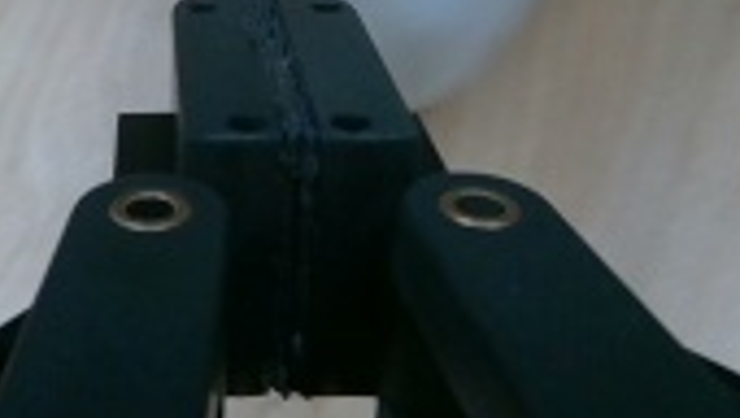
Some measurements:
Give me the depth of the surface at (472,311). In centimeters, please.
7.0 cm, roughly.
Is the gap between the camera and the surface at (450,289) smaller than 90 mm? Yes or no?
yes
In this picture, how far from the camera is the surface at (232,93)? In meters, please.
The depth is 0.092 m.
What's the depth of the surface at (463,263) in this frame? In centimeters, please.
Close to 7.5 cm.
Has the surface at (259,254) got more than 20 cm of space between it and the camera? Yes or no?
no
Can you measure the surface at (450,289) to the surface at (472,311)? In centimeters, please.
Close to 0.3 cm.
